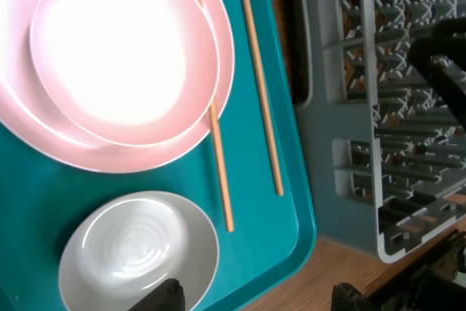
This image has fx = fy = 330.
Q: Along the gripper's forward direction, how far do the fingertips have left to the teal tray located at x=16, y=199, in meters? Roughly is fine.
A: 0.14 m.
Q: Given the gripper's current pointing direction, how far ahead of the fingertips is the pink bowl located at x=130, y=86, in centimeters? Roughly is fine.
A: 19 cm.
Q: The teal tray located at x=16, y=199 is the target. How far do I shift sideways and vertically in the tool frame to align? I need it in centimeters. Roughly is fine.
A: 18 cm left, 4 cm down.
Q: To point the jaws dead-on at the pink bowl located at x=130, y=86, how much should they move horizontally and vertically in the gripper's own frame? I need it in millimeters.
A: 102 mm left, 26 mm up.
